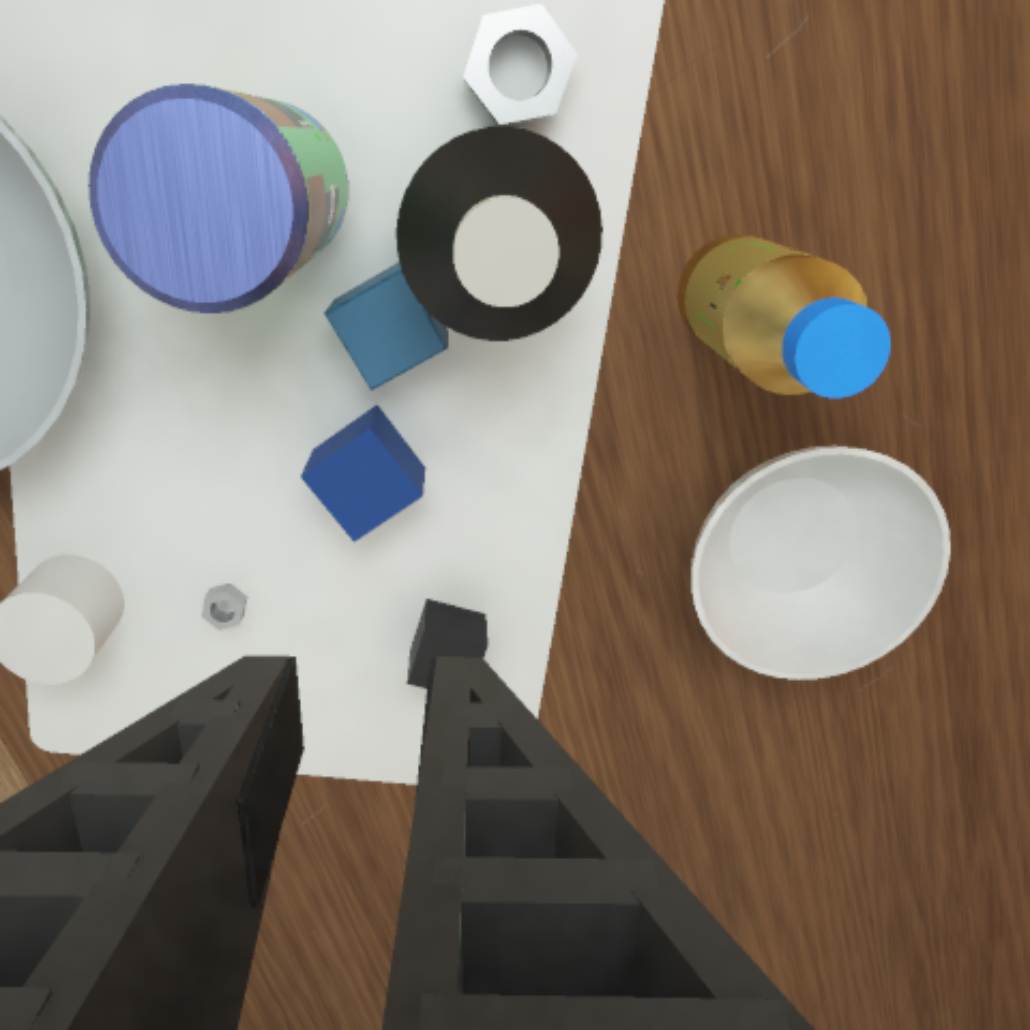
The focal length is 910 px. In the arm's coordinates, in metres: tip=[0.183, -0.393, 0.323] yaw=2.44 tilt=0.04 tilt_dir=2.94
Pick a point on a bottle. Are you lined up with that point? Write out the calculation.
Bottle: pixel (498, 232)
Where the gripper would land: (429, 302)
Gap right in the image ≈ 0.021 m
Gap up in the image ≈ 0.025 m
Image right, in the arm's axes = (cos(yaw), sin(yaw)) = (cos(2.44), sin(2.44)) = (-0.764, 0.645)
Image up, in the arm's axes = (-sin(yaw), cos(yaw)) = (-0.645, -0.764)
Move = gap right × image right + gap up × image up = 0.021 × (-0.764, 0.645) + 0.025 × (-0.645, -0.764) = (-0.032, -0.006) m
New position = tip + move = (0.183, -0.393) + (-0.032, -0.006) = (0.151, -0.399) m
Length of the move = √((-0.032)² + (-0.006)²) = 0.033 m
Lined up (within 0.02 m)? 0.033 ≥ 0.02, so no
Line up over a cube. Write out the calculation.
Cube: pixel (385, 327)
Where the gripper would land: (429, 302)
Gap right in the image ≈ -0.020 m
Gap up in the image ≈ -0.021 m
Image right, in the arm's axes = (cos(yaw), sin(yaw)) = (cos(2.44), sin(2.44)) = (-0.764, 0.645)
Image up, in the arm's axes = (-sin(yaw), cos(yaw)) = (-0.645, -0.764)
Move = gap right × image right + gap up × image up = -0.020 × (-0.764, 0.645) + (-0.021) × (-0.645, -0.764) = (0.029, 0.003) m
New position = tip + move = (0.183, -0.393) + (0.029, 0.003) = (0.212, -0.390) m
Length of the move = √(0.029² + 0.003²) = 0.029 m
Lined up to begin with (within 0.02 m)? 0.029 ≥ 0.02, so no
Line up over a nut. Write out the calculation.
Nut: pixel (550, 46)
Where the gripper would land: (429, 302)
Gap right in the image ≈ 0.045 m
Gap up in the image ≈ 0.083 m
Image right, in the arm's axes = (cos(yaw), sin(yaw)) = (cos(2.44), sin(2.44)) = (-0.764, 0.645)
Image up, in the arm's axes = (-sin(yaw), cos(yaw)) = (-0.645, -0.764)
Move = gap right × image right + gap up × image up = 0.045 × (-0.764, 0.645) + 0.083 × (-0.645, -0.764) = (-0.088, -0.034) m
New position = tip + move = (0.183, -0.393) + (-0.088, -0.034) = (0.095, -0.427) m
Length of the move = √((-0.088)² + (-0.034)²) = 0.094 m
Lined up to begin with (within 0.02 m)? 0.094 ≥ 0.02, so no
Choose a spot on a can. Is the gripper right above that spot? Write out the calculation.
Can: pixel (215, 194)
Where the gripper would land: (429, 302)
Gap right in the image ≈ -0.063 m
Gap up in the image ≈ 0.034 m
Image right, in the arm's axes = (cos(yaw), sin(yaw)) = (cos(2.44), sin(2.44)) = (-0.764, 0.645)
Image up, in the arm's axes = (-sin(yaw), cos(yaw)) = (-0.645, -0.764)
Move = gap right × image right + gap up × image up = -0.063 × (-0.764, 0.645) + 0.034 × (-0.645, -0.764) = (0.026, -0.067) m
New position = tip + move = (0.183, -0.393) + (0.026, -0.067) = (0.209, -0.460) m
Length of the move = √(0.026² + (-0.067)²) = 0.072 m
Lined up (within 0.02 m)? 0.072 ≥ 0.02, so no
